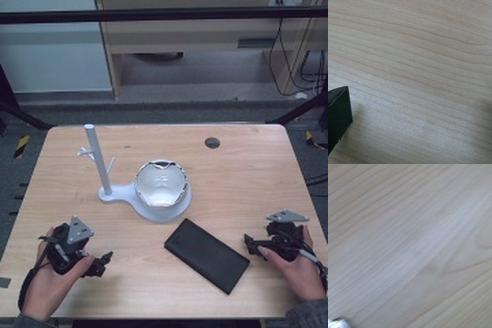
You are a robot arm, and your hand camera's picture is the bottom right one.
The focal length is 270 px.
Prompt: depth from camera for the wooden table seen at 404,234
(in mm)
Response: Along the camera's viewing axis, the wooden table seen at 404,234 is 179 millimeters out.

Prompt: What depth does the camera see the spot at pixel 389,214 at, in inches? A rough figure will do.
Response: The spot at pixel 389,214 lies at roughly 7 inches from the camera.

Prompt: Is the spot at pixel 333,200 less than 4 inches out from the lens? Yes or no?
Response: No

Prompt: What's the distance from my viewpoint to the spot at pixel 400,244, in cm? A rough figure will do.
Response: In camera coordinates, the spot at pixel 400,244 has a depth of 18 centimeters.

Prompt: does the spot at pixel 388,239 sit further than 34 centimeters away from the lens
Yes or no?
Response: No

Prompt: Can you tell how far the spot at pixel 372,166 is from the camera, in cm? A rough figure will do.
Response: The distance between the lens and the spot at pixel 372,166 is 20 centimeters.

